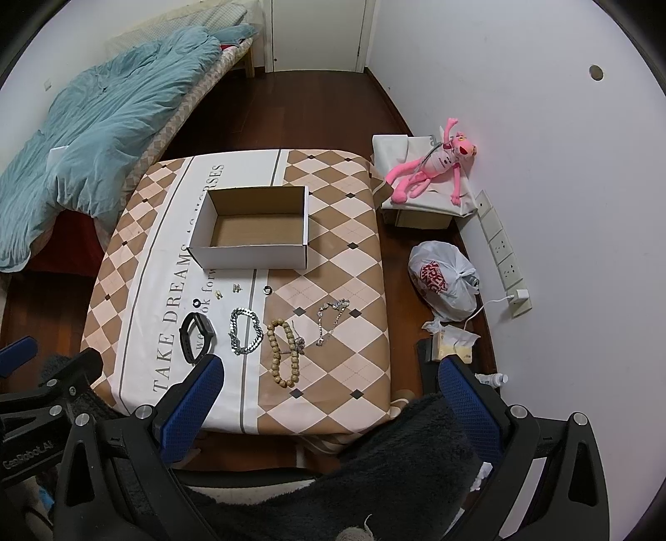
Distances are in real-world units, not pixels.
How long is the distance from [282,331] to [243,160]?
15.87 inches

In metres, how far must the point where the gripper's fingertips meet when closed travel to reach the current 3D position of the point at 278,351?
0.237

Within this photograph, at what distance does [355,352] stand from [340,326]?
0.045 meters

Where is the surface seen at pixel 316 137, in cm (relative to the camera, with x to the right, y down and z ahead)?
(-8.3, -81.5, 127.8)

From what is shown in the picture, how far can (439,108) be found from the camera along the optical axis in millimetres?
893

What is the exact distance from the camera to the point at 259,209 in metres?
0.437

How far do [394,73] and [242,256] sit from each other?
1.740m

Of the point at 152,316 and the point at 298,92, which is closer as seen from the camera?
the point at 152,316

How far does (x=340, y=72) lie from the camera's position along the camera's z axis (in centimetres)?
182.4

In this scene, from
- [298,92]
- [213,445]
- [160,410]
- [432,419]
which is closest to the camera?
[160,410]

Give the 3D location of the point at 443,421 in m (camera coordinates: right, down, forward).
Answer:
(0.155, 0.190, 0.293)

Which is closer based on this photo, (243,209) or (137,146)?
(243,209)

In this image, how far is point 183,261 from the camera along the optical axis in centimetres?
39.8

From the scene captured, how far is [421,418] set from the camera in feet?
1.071

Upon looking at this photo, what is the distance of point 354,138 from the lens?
1303 mm

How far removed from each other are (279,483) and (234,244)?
0.395 metres

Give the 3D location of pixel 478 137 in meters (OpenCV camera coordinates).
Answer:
(0.526, -0.520, 0.700)

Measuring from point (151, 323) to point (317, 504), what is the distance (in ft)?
1.195

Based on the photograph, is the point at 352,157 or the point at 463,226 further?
the point at 463,226

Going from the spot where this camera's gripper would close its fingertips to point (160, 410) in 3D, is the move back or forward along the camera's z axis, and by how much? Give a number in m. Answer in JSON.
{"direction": "back", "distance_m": 0.065}

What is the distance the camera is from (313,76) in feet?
5.710

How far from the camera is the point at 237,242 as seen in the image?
419 mm

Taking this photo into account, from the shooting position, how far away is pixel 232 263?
0.383 meters

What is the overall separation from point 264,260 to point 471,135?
2.887ft

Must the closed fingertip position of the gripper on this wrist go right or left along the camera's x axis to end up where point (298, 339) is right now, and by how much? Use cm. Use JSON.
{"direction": "left", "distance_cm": 4.8}

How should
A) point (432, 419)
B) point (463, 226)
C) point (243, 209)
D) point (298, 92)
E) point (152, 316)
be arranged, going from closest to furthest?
1. point (432, 419)
2. point (152, 316)
3. point (243, 209)
4. point (463, 226)
5. point (298, 92)

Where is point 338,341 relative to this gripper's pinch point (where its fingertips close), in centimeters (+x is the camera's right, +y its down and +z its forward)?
(0.9, 4.7, 23.4)
